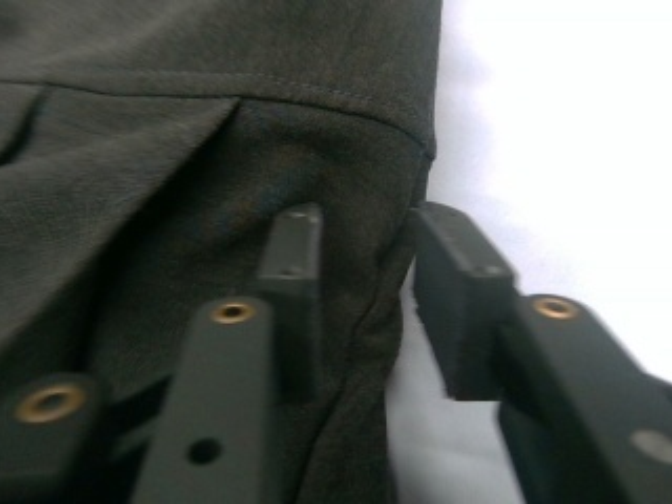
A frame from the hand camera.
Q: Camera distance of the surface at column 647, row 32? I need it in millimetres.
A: 142
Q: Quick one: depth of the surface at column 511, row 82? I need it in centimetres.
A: 15
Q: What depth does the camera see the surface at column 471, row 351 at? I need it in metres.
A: 0.08
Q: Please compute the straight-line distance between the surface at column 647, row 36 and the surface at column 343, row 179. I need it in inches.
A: 4
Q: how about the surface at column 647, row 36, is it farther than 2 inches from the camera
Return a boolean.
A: True
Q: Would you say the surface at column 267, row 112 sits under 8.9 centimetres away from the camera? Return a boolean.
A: False
